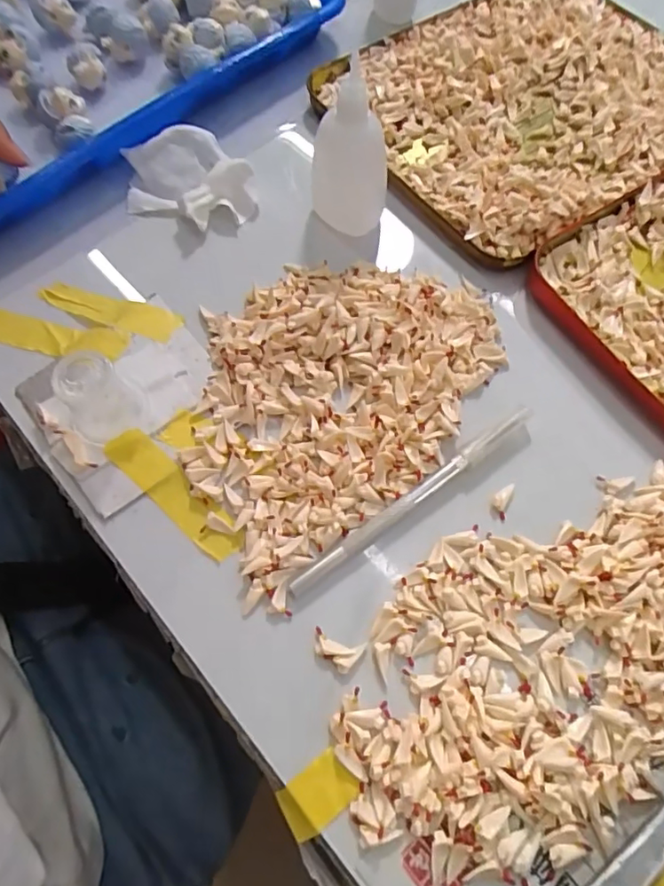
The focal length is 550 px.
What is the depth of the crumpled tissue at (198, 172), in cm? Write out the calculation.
Opposite edges: (127, 200), (256, 200)
Actual size ~ 7.9 cm
Size in the image = 256 - 127 = 129 px
Depth = focal length * actual size / size in the image = 550 * 7.9 / 129 = 33.7 cm
